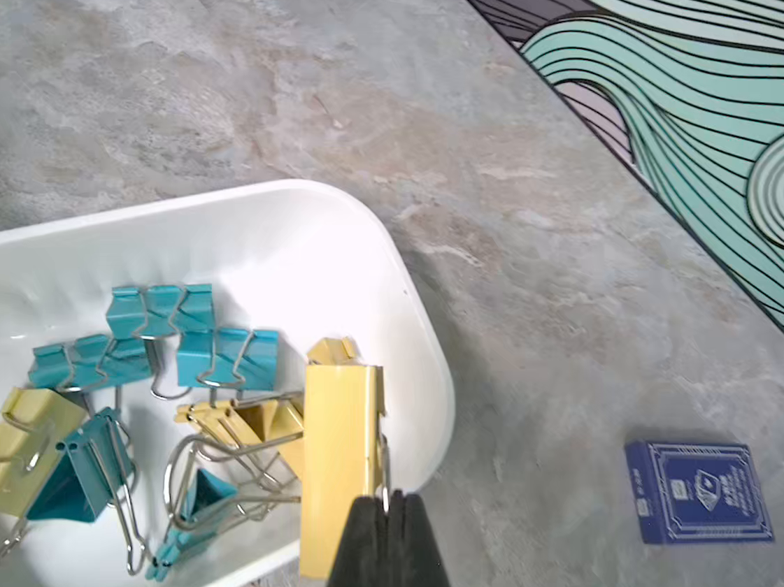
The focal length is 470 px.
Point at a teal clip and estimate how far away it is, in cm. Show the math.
Pixel: (231, 358)
Endpoints: (177, 356), (277, 361)
Size in the image = √((277 - 177)² + (361 - 356)²) = 100 px
Physical size ≈ 5.2 cm
Distance = focal length × physical size / size in the image = 470 × 5.2 / 100 = 24.4 cm
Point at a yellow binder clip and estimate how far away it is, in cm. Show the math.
Pixel: (343, 388)
Endpoints: (304, 457), (386, 459)
Size in the image = √((386 - 304)² + (459 - 457)²) = 82 px
Physical size ≈ 2.2 cm
Distance = focal length × physical size / size in the image = 470 × 2.2 / 82 = 12.6 cm
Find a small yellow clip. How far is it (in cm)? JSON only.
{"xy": [7, 475], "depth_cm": 20.4}
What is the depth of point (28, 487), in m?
0.210
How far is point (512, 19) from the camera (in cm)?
46.0
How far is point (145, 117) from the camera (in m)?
0.333
